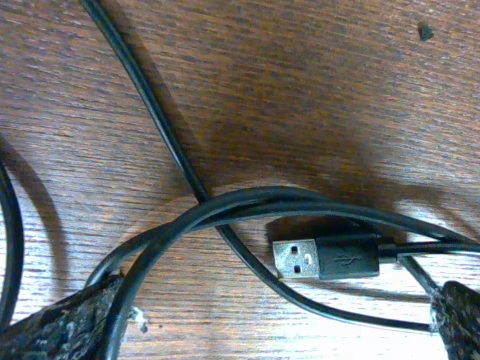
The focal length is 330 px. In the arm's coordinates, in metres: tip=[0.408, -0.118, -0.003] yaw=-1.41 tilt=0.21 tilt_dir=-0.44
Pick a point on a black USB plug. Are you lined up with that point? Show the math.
Black USB plug: at (327, 258)
Spot straight below the gripper: (284, 283)
Error right in the picture ≈ 0.012 m
Error up in the picture ≈ 0.011 m
Picture right, in the arm's axes = (cos(yaw), sin(yaw)) = (cos(-1.41), sin(-1.41)) = (0.160, -0.987)
Picture up, in the arm's axes = (-sin(yaw), cos(yaw)) = (0.987, 0.160)
Move = error right × picture right + error up × picture up = 0.012 × (0.160, -0.987) + 0.011 × (0.987, 0.160) = (0.013, -0.010) m
Goal = tip + move = (0.408, -0.118) + (0.013, -0.010) = (0.421, -0.128) m
Distance to move = √(0.013² + (-0.010)²) = 0.016 m
Lined up (within 0.02 m)? 0.016 < 0.02, so yes
